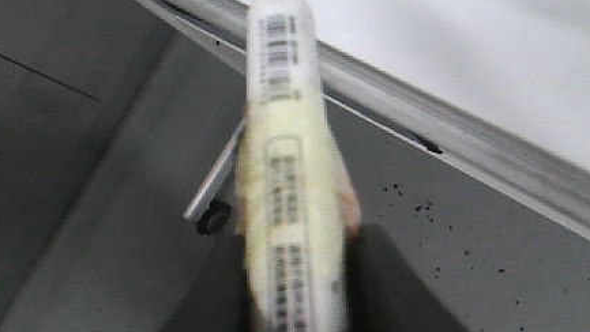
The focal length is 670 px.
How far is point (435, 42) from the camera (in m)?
0.226
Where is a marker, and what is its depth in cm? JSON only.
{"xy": [300, 208], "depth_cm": 10.3}
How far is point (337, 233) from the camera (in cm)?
10.4
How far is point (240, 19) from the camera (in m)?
0.296
